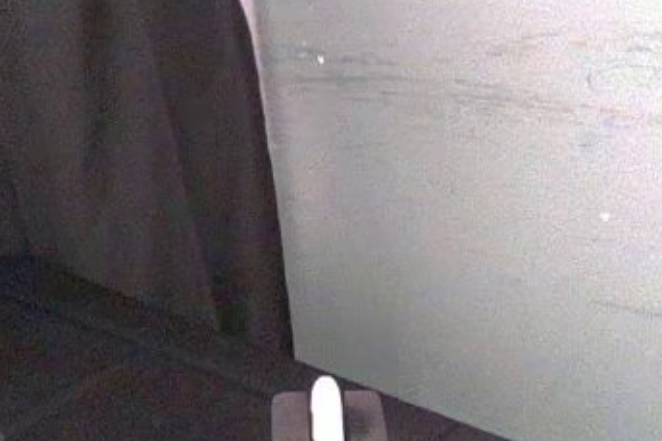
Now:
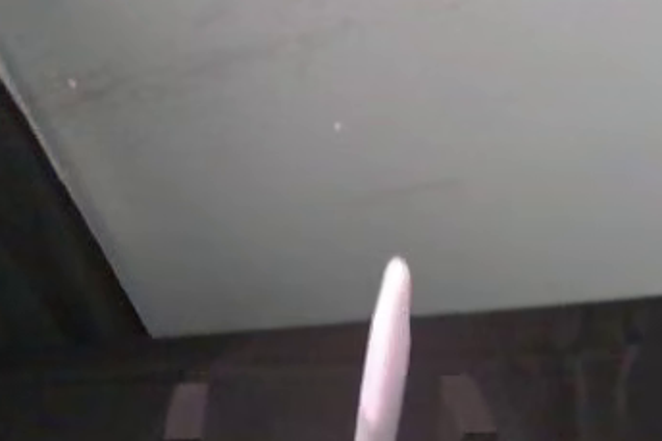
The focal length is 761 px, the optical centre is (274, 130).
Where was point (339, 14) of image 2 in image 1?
out of view
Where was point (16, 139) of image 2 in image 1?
[242, 96]
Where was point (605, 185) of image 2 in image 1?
out of view
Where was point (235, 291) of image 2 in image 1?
[402, 332]
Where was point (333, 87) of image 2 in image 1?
[618, 175]
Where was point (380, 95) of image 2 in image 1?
out of view
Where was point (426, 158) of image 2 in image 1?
out of view
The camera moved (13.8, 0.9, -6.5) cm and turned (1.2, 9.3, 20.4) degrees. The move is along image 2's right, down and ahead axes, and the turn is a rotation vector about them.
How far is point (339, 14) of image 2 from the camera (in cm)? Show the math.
Match in image 1: out of view, so can't triangulate
Depth by eye ≈ 76.4 cm
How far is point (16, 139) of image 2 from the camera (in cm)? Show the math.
Match in image 1: (242, 96)
Lens distortion: small
With the camera's turn undone = (242, 96) rotated by (-1.2, -9.3, -20.4) degrees = (112, 147)
Disparity in x = 112 - 16 = 96 px
Pixels from centre = 112 - 274 = -162 px
Depth = (focal length · move right - pixels from centre · move ahead) / disparity = (761 · 13.8 - (-162) · (-6.5)) / 96 = (10501.8 - 1053) / 96 = 9448.8 / 96 = 98.4 cm
